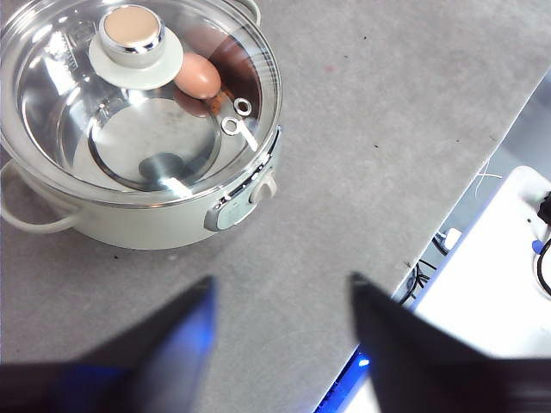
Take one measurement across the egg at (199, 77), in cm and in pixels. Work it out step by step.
Real size ≈ 4.2 cm
Opposite edges: (192, 96), (206, 60)
Apparent size = √((206 - 192)² + (96 - 60)²) = 39 px
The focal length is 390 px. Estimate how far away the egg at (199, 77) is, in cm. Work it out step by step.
Depth = focal length · real size / apparent size = 390 · 4.2 / 39 = 42.0 cm
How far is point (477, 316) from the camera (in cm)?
47.5
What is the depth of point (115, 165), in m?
0.421
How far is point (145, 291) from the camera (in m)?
0.406
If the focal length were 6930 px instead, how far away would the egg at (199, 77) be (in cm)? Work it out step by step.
Depth = focal length · real size / apparent size = 6930 · 4.2 / 39 = 746.3 cm
